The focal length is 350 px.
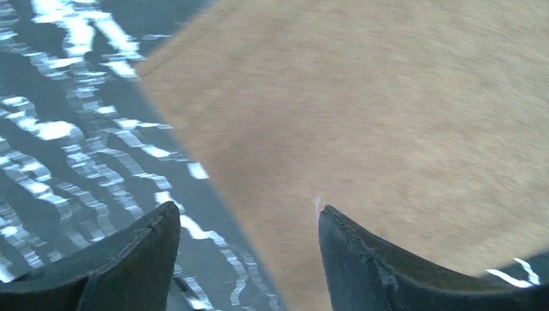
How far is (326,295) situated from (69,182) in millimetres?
239

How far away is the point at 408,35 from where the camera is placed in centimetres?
22.4

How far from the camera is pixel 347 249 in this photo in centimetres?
10.5

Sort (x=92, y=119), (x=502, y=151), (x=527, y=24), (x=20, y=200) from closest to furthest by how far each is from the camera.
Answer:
1. (x=527, y=24)
2. (x=502, y=151)
3. (x=92, y=119)
4. (x=20, y=200)

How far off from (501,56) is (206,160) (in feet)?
0.670

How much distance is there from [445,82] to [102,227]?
294mm

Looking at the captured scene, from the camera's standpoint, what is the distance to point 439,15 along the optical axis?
21.8 centimetres

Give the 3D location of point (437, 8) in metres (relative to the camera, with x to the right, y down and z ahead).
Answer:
(0.096, -0.087, 0.217)

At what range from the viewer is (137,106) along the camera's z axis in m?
0.268

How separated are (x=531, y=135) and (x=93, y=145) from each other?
0.314m

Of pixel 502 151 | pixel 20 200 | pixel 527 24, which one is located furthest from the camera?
pixel 20 200

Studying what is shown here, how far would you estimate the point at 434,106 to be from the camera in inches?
9.16

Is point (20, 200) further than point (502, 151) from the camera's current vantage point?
Yes

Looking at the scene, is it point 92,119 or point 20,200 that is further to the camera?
point 20,200

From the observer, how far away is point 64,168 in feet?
0.968

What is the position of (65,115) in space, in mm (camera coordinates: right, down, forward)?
(-172, -33, 281)

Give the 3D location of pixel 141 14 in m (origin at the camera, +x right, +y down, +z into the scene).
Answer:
(-0.095, -0.100, 0.248)

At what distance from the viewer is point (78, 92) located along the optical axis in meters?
0.273

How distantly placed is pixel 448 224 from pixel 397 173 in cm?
5.2

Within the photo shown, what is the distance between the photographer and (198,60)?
0.819 feet

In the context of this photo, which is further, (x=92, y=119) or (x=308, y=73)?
(x=92, y=119)

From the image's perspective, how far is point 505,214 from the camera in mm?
245

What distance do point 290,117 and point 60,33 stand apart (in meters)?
0.188
